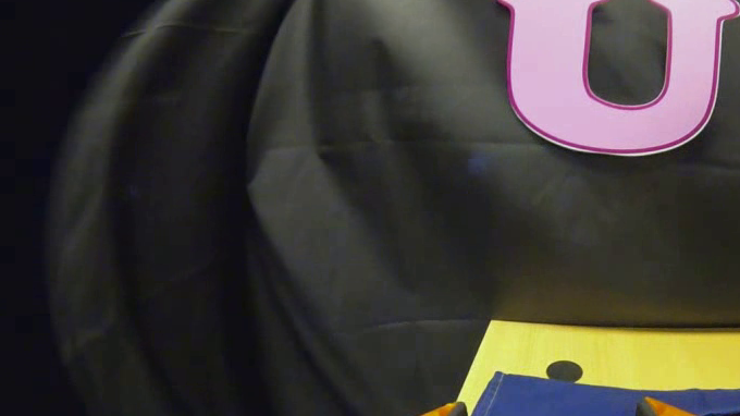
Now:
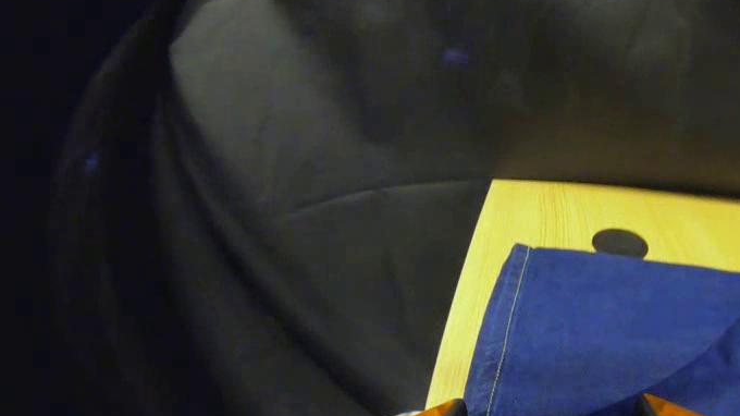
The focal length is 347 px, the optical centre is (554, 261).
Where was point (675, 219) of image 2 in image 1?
[612, 351]
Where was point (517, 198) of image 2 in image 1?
[504, 337]
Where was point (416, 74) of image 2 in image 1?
[435, 251]
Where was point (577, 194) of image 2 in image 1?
[545, 334]
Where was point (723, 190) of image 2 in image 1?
[660, 322]
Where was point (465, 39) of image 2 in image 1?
[465, 231]
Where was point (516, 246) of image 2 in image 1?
[496, 373]
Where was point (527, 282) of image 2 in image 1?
[499, 393]
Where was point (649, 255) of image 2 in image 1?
[580, 380]
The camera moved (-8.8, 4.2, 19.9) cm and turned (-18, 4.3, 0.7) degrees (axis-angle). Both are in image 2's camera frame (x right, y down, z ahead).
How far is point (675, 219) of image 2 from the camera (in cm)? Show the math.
Same point in image 1: (612, 351)
Lens distortion: too large to triangulate
Estimated depth ≈ 41.5 cm
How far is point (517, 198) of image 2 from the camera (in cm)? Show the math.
Same point in image 1: (504, 337)
Lens distortion: too large to triangulate
Estimated depth ≈ 41.9 cm
